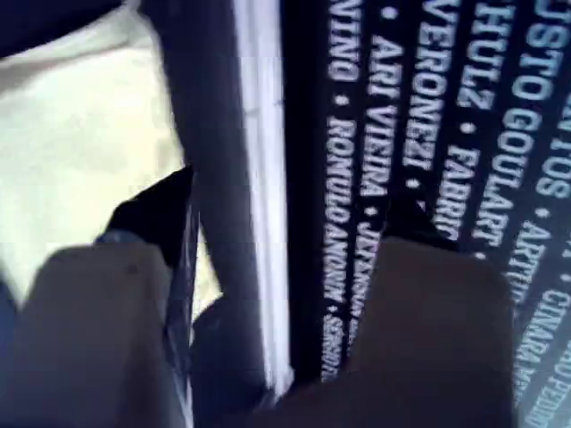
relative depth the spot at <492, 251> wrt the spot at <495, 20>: 136 mm
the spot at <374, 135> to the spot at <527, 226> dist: 182 mm
